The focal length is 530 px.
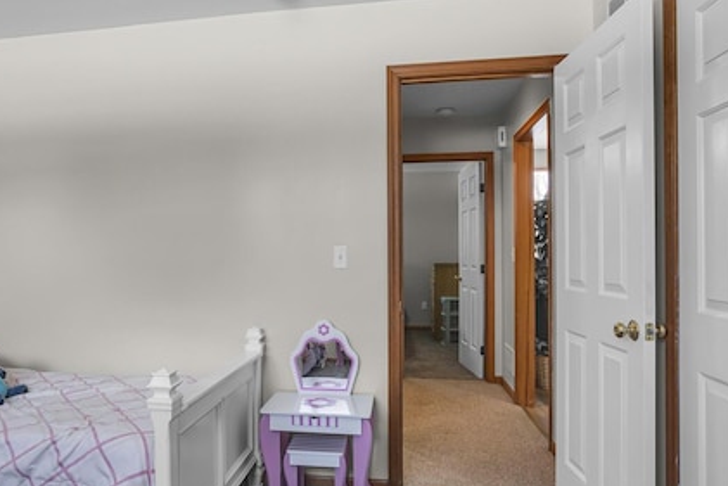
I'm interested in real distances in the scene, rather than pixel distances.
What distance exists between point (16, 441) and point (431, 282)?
6.25 m

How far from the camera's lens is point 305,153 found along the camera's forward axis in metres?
2.58

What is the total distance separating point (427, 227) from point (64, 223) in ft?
18.3

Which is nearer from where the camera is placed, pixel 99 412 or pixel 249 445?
pixel 99 412

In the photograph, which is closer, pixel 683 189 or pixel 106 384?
pixel 683 189

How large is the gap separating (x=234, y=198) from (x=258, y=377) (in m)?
0.90

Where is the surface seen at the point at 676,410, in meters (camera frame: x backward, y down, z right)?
(-1.77, 0.53, 0.97)

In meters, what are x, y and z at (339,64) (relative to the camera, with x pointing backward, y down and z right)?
(-2.57, -0.86, -0.13)

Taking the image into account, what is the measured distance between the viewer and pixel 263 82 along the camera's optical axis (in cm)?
260

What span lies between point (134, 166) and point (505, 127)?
306 centimetres

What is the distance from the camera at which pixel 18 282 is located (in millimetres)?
2689

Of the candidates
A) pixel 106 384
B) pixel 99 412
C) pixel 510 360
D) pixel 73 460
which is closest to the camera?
pixel 73 460

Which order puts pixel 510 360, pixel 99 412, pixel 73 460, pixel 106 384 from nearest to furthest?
1. pixel 73 460
2. pixel 99 412
3. pixel 106 384
4. pixel 510 360

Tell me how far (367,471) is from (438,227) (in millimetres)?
5582

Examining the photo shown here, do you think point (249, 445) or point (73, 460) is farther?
point (249, 445)

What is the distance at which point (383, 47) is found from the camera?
2.57 m

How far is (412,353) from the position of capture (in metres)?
5.95

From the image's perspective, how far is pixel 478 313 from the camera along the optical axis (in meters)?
4.93

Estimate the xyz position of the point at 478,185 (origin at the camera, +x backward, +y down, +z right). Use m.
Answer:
(-4.91, -0.51, 1.00)

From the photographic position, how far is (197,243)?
8.57 feet

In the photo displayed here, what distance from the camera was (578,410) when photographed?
85.7 inches

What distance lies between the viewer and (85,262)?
105 inches

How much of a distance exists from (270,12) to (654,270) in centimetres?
201
